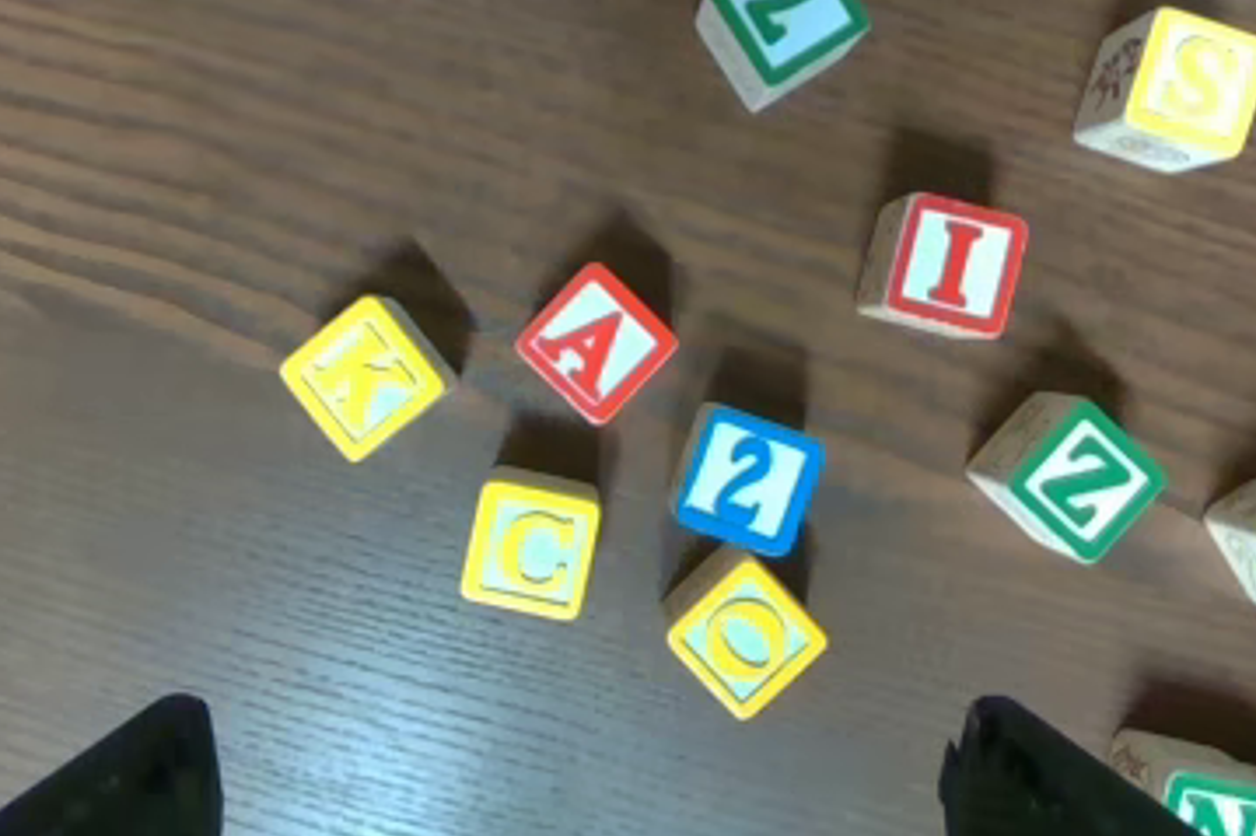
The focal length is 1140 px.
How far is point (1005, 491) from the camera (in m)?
0.283
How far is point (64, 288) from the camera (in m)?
0.307
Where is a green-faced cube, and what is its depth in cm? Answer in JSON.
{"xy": [781, 8], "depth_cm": 27.4}
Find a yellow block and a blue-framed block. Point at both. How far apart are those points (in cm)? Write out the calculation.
Yellow block: pixel (369, 376), depth ≈ 27.6 cm
Blue-framed block: pixel (725, 519), depth ≈ 27.6 cm
Offset across the image ≈ 9.3 cm
Depth offset = 27.6 - 27.6 = 0.0 cm
Straight-line distance = √(offset across the image² + depth offset²) = √(9.3² + 0.0²) = 9.3 cm
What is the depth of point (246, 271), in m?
0.306
